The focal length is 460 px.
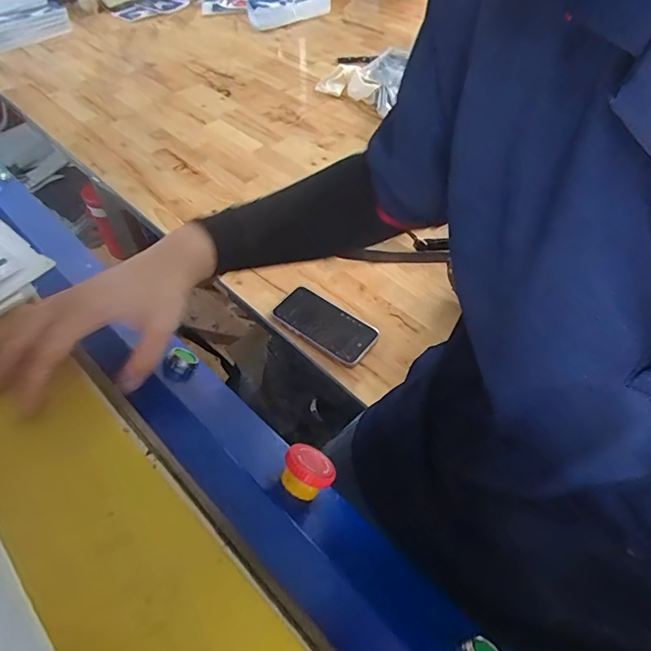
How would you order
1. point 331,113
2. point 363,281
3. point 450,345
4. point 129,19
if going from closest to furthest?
point 450,345 → point 363,281 → point 331,113 → point 129,19

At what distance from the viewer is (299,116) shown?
109.8 centimetres

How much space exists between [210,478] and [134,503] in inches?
2.18

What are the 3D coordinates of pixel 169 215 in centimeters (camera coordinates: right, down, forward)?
(-30.7, -21.6, 89.8)

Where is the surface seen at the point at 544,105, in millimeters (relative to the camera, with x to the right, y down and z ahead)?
(95, -96, 199)

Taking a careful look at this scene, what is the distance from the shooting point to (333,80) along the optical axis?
116.7cm

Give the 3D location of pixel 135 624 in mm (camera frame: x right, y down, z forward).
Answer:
(-98, 155, 236)

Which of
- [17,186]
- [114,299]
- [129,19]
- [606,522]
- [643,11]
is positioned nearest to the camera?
[643,11]

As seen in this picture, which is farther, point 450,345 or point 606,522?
point 450,345

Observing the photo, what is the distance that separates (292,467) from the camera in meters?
0.327

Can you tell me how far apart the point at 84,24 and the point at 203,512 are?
5.727 feet

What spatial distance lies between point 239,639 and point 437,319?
54.0cm

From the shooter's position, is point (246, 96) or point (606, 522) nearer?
point (606, 522)

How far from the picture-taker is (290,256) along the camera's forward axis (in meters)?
0.420

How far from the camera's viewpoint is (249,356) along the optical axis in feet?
3.705

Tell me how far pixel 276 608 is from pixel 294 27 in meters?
1.626

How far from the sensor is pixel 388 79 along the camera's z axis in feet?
3.772

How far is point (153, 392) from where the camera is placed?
1.178ft

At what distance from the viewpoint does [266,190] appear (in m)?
0.960

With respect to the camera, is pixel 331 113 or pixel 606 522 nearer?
pixel 606 522

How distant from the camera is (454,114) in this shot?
0.249 meters

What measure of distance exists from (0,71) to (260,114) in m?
0.854

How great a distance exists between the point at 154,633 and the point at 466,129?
308 millimetres
